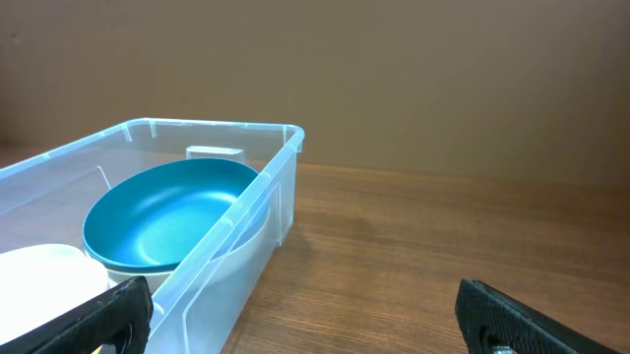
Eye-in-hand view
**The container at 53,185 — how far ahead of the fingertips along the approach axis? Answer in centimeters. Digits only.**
25.2

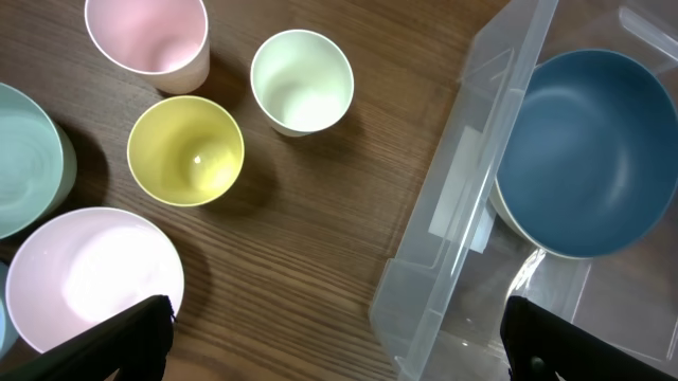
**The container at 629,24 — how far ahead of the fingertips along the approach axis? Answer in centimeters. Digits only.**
28.2

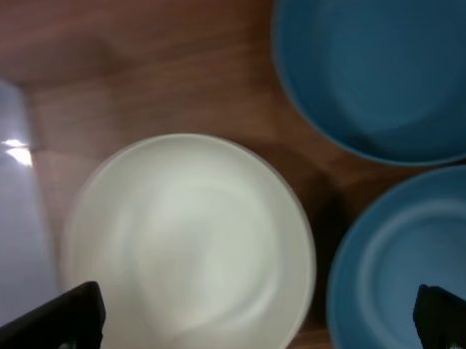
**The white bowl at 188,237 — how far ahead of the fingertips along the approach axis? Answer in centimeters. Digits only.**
18.6

